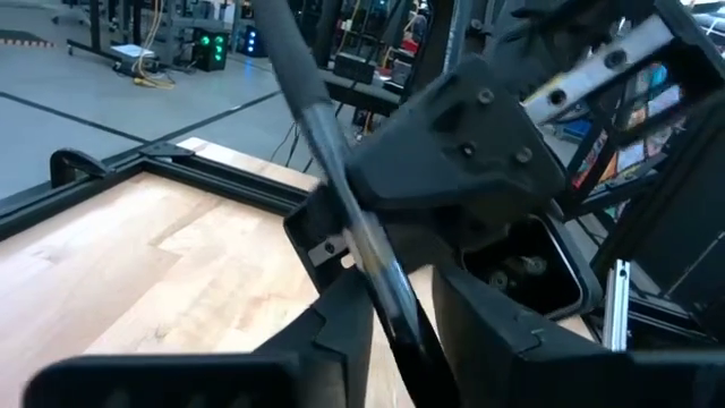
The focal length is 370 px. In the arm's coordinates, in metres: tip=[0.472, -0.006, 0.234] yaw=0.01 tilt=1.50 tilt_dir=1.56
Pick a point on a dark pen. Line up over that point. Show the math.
Dark pen: pixel (341, 170)
Where the gripper would land: below the image
Offset right in the image ≈ -0.025 m
Offset up in the image ≈ -0.003 m
Image right, in the arm's axes = (cos(yaw), sin(yaw)) = (cos(0.01), sin(0.01)) = (1.000, 0.010)
Image up, in the arm's axes = (-sin(yaw), cos(yaw)) = (-0.010, 1.000)
Move = offset right × image right + offset up × image up = -0.025 × (1.000, 0.010) + (-0.003) × (-0.010, 1.000) = (-0.025, -0.003) m
New position = tip + move = (0.472, -0.006) + (-0.025, -0.003) = (0.447, -0.009) m
Length of the move = √((-0.025)² + (-0.003)²) = 0.025 m
Lined up already (within 0.02 m)? 0.025 ≥ 0.02, so no
